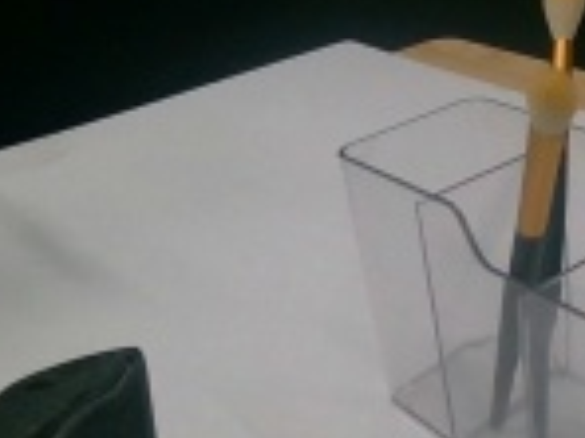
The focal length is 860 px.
1. For my depth test, please say which of the point at (x=250, y=262) and the holder located at (x=563, y=329) is the farther object.
1. the holder located at (x=563, y=329)
2. the point at (x=250, y=262)
2.
2. Check whether the distance from the camera to the point at (x=156, y=321) is below 200 mm.
1. Yes
2. No
2.
3. Please report the distance between the lens and the point at (x=195, y=116).
1. 945 mm
2. 450 mm
3. 311 mm
4. 652 mm
4.
4. Estimate the distance from the camera to the point at (x=112, y=234).
1. 354 mm
2. 1020 mm
3. 717 mm
4. 504 mm
4.
5. Is the point at (x=84, y=175) more distant from the camera than 820 mm?
1. No
2. Yes
1.
